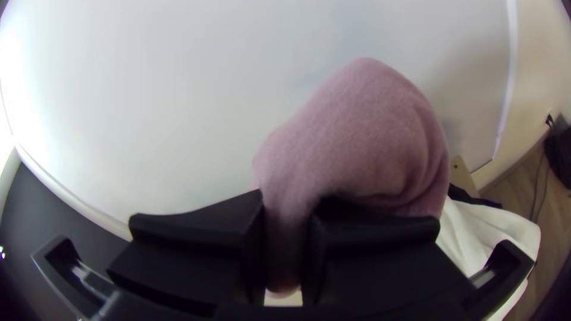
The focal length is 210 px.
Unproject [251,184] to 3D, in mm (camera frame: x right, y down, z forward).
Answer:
(-88, 123, 506)

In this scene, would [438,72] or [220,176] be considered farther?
[220,176]

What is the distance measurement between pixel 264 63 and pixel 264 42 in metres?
0.034

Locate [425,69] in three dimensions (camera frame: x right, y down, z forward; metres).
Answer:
(0.245, -0.118, 0.283)

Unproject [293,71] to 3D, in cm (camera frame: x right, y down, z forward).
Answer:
(1.1, -9.7, 29.5)

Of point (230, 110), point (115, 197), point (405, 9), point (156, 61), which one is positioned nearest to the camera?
point (405, 9)

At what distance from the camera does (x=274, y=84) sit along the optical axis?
1.017 ft

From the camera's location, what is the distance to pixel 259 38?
254mm

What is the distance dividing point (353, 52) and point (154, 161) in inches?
20.13

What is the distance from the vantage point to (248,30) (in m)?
0.245

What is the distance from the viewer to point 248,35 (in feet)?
0.821

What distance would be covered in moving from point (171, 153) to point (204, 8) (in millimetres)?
337

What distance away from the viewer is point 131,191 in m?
0.578

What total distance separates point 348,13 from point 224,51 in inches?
7.09

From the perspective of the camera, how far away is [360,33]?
0.818 feet

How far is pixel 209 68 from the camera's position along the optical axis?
0.281m

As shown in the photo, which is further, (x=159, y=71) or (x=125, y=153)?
(x=125, y=153)

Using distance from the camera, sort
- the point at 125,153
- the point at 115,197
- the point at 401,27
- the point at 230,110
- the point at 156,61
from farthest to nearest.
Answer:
1. the point at 115,197
2. the point at 125,153
3. the point at 230,110
4. the point at 156,61
5. the point at 401,27

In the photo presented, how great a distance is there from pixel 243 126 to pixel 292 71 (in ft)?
0.471

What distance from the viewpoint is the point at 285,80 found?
1.005ft

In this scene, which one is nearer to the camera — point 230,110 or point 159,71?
point 159,71

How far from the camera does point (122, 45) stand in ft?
0.736

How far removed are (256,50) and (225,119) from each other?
144 millimetres
